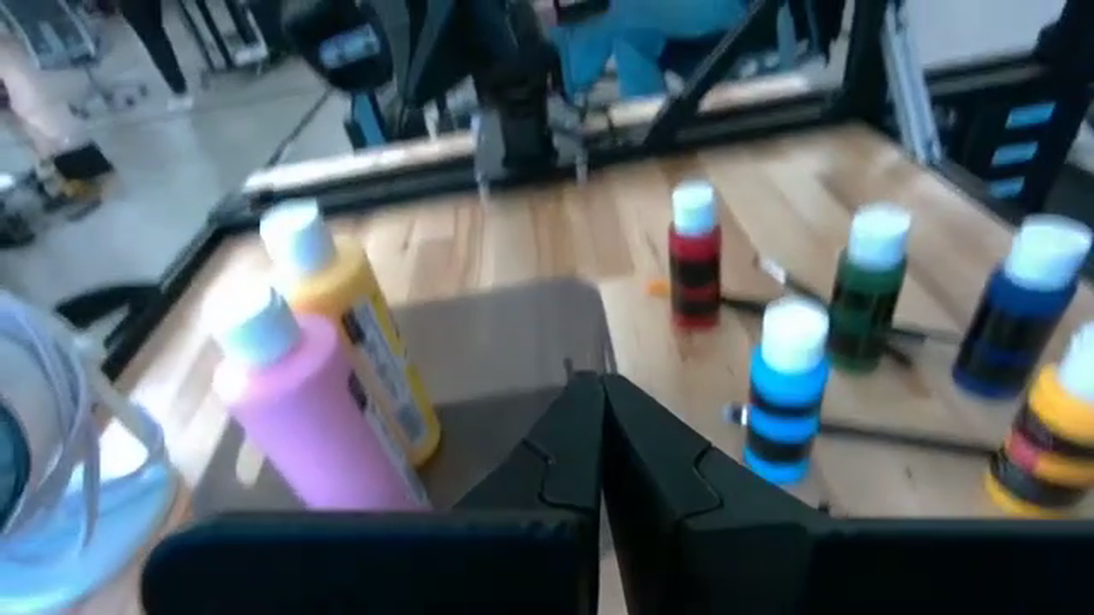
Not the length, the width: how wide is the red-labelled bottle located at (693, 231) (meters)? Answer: 0.031 m
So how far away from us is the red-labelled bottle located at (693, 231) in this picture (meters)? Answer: 0.347 m
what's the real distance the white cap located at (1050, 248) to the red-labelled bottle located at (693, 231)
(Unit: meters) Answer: 0.171 m
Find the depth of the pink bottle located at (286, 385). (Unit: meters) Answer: 0.203 m
